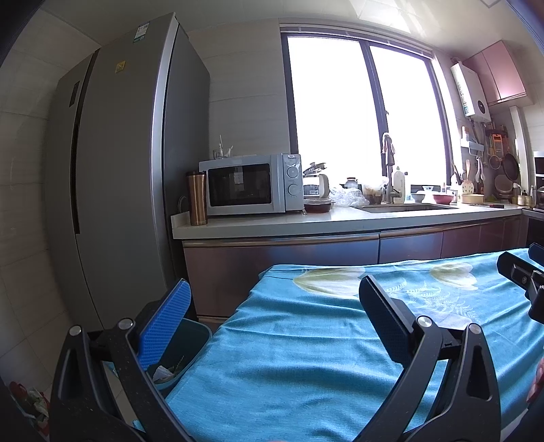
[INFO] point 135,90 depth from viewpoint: 21 in.
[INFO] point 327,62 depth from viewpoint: 47 in.
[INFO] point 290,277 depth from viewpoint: 18 in.
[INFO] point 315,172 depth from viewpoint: 44 in.
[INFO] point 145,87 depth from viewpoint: 21 in.
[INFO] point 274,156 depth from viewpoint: 32 in.
